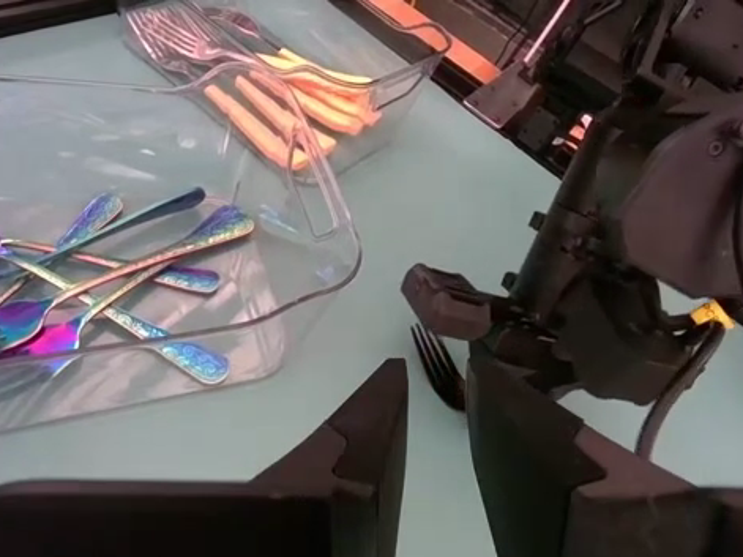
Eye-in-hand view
How much left-right adjustment before the fingers are lined up with the dark fork at x=442, y=373 (meters)?
0.028 metres to the right.
how far do I still have to push forward to be even with the dark fork at x=442, y=373
Measure in meters.
I'd say 0.219 metres.
